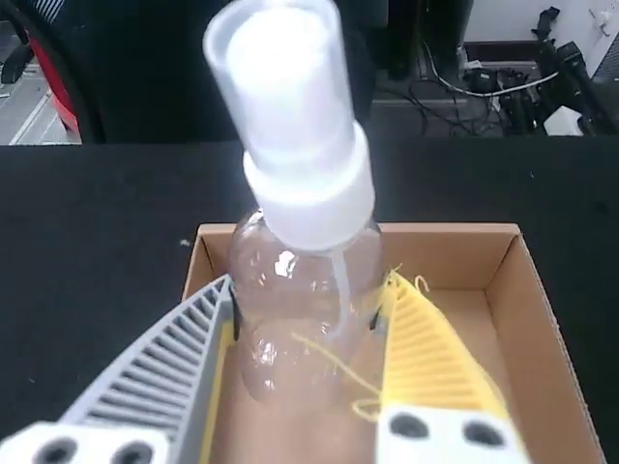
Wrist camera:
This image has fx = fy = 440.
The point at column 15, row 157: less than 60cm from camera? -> yes
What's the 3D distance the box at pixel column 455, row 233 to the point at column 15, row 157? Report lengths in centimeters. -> 32.5
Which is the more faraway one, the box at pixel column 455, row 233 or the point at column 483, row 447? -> box at pixel column 455, row 233
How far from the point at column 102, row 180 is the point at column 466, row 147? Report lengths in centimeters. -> 25.8
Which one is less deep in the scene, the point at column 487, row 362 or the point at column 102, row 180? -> point at column 487, row 362
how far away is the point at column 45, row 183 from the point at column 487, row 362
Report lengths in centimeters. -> 30.8
